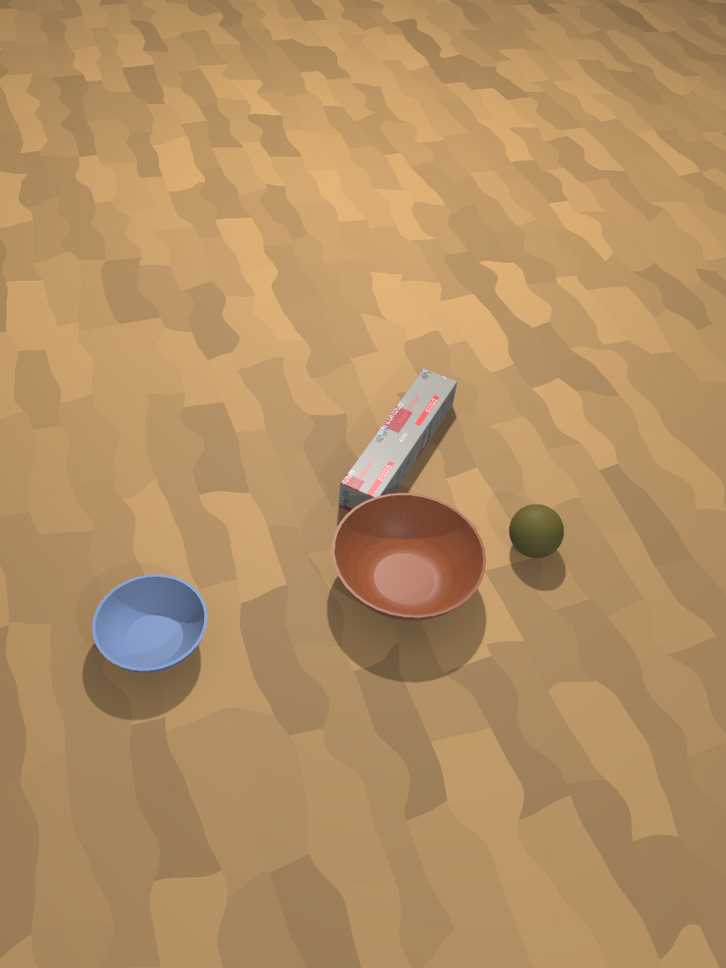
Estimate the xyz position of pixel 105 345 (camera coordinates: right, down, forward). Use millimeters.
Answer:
(-326, -175, 1118)

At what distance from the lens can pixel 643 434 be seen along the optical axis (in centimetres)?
107.6

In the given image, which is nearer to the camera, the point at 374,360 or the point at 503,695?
the point at 503,695

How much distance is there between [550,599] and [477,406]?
0.286 metres

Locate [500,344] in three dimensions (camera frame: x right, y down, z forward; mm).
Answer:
(183, -185, 1171)

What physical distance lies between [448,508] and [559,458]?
0.198 m

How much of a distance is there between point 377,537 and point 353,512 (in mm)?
44

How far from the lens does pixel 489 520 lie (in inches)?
38.16

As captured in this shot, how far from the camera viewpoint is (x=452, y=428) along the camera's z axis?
1060mm

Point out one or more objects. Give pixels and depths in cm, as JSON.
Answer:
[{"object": "bowl", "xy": [149, 623], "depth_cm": 85.0}, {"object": "box", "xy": [399, 440], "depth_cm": 98.4}]

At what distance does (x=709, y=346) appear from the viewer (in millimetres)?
1198

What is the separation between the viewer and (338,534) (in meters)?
0.884

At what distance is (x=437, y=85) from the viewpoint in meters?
1.667

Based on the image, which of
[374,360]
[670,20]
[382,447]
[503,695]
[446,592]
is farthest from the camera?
[670,20]

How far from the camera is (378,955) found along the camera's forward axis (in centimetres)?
67.6

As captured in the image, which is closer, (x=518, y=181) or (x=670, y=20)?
(x=518, y=181)

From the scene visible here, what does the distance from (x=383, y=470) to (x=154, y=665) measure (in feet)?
1.026

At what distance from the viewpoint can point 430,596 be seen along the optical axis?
2.929ft
